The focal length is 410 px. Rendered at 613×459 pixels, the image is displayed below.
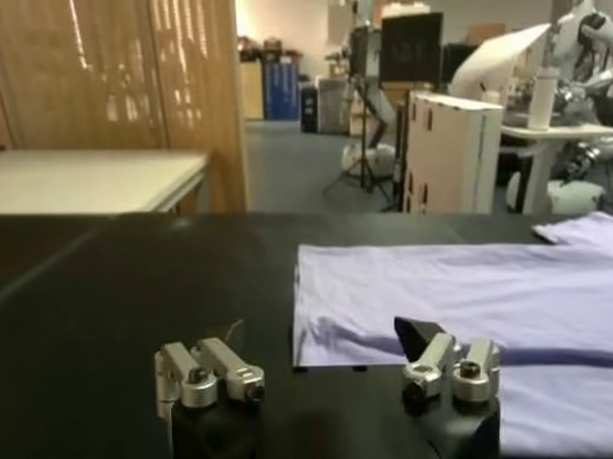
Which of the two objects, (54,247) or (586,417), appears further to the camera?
(54,247)

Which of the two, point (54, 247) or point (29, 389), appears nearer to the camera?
point (29, 389)

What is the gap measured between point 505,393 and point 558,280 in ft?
0.685

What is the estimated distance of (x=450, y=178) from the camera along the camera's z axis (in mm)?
1418

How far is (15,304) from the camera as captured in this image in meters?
0.413

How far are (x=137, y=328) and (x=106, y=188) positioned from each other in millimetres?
545

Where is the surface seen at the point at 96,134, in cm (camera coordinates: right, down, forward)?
(-70.4, -32.0, 136.7)

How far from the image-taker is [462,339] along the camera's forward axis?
0.342m

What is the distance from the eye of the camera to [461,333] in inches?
13.77

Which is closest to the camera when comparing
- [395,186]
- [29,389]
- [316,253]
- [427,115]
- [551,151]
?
[29,389]

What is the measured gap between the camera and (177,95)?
1271mm

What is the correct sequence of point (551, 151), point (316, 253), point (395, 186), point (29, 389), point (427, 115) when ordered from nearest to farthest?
point (29, 389), point (316, 253), point (551, 151), point (427, 115), point (395, 186)

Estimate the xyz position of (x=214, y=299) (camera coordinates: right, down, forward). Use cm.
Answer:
(-9.4, 7.2, 41.8)

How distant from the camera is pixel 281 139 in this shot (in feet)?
19.470

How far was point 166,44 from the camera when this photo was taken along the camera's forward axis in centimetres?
125.2

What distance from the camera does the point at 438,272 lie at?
45.3 cm

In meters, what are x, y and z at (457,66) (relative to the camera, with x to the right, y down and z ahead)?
(1.142, -1.229, 3.089)

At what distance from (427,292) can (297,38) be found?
6740 millimetres

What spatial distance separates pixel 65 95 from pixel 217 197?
64.1 centimetres

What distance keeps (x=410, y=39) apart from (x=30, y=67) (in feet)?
5.376

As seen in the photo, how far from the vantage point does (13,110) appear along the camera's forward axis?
1321 millimetres

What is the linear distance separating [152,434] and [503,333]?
0.286m
